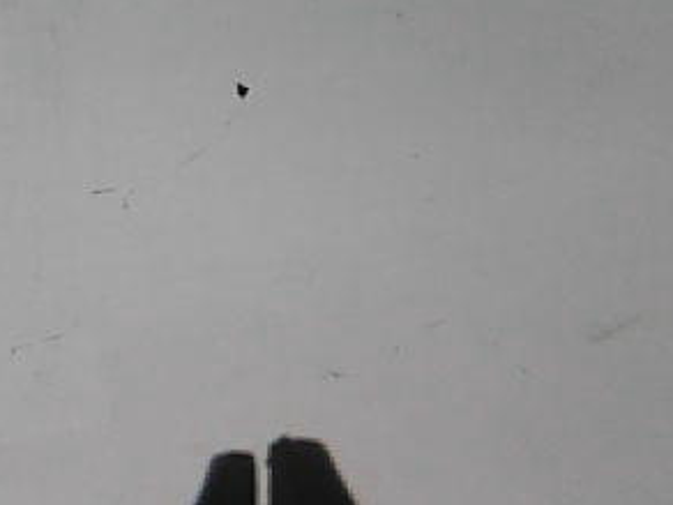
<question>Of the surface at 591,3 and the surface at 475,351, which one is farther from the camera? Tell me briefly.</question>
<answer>I think the surface at 591,3.</answer>
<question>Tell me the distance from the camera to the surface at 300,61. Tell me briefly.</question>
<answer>The camera is 15.0 inches from the surface at 300,61.</answer>
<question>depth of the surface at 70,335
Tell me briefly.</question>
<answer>Somewhere near 13.3 inches.</answer>
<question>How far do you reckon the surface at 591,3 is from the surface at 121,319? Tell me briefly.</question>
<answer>Roughly 7.6 inches in a straight line.</answer>
